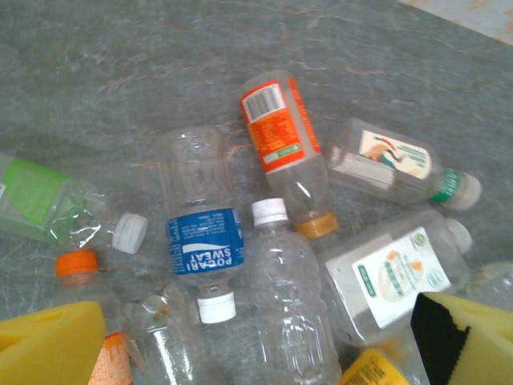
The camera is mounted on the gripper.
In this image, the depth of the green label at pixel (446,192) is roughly 12.7 in.
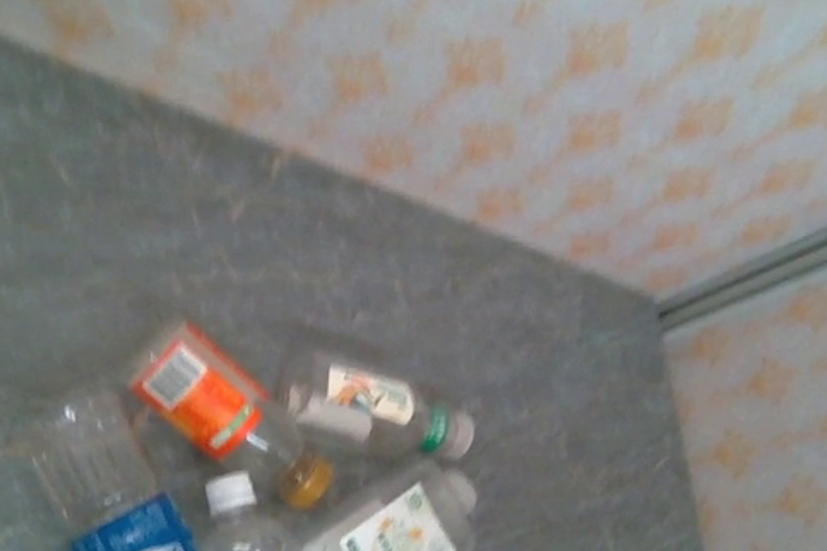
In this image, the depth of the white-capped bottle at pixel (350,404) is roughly 19.3 in.
